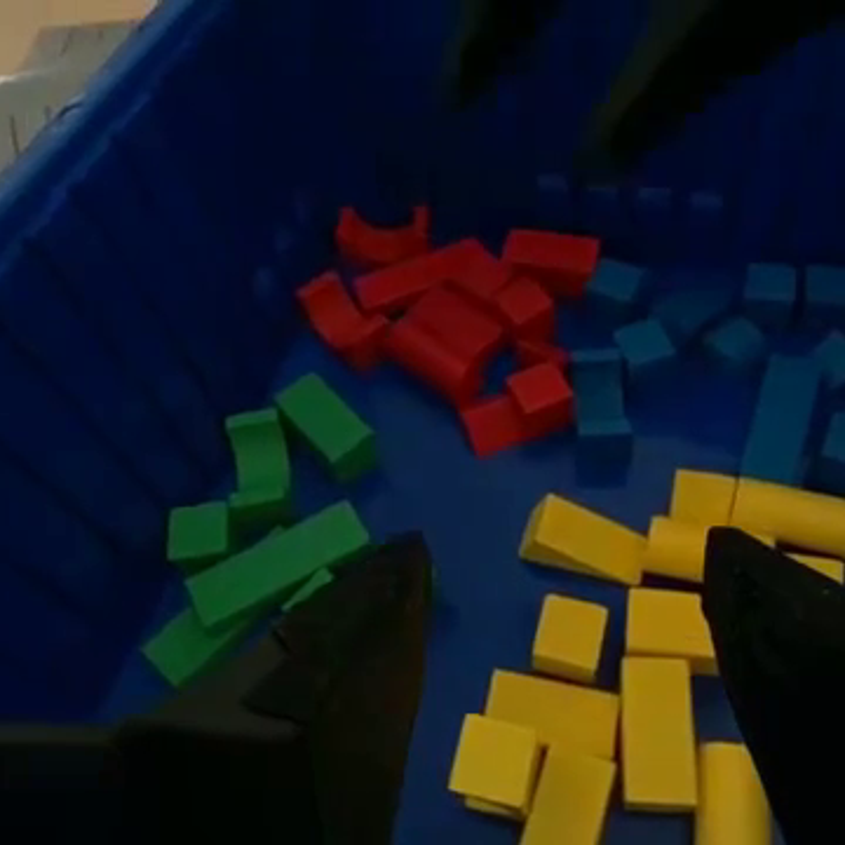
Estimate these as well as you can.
- Rotate this image 180 degrees: would the red block at (557, 257) then appear lower than the green block at (322, 418)?
= yes
- After a top-bottom mirror of this image, would the red block at (557, 257) sit in the right or left half?
= right
- Which side of the red block at (557, 257) needs a block so the green block at (322, 418) can't slide sideways into it, right or left, from the camera's view?
= left
